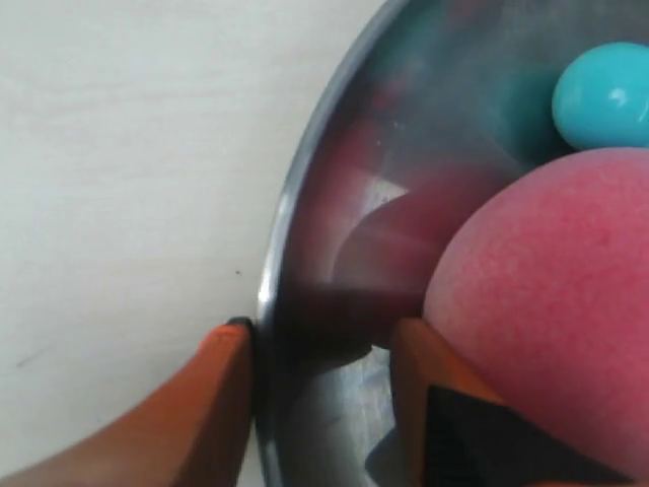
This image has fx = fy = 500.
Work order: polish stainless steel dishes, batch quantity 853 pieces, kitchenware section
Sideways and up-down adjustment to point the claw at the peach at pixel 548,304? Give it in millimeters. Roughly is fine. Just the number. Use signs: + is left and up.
-44, +20
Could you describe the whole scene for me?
A shiny metal bowl or dish sits on a pale, lightly grained surface, with a fuzzy pink rounded object and a smooth turquoise one inside it. Two orange and black gripper fingers reach in from the bottom, one on either side of the rim. The pink and turquoise colours reflect in the metal.
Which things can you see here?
Metal dish, fuzzy pink object, turquoise object, gripper fingers, pale surface
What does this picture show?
It shows a gripper with orange and black fingers at the rim of a shiny metal dish that holds a fuzzy pink object and a smooth turquoise one.
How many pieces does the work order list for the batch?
853 pieces
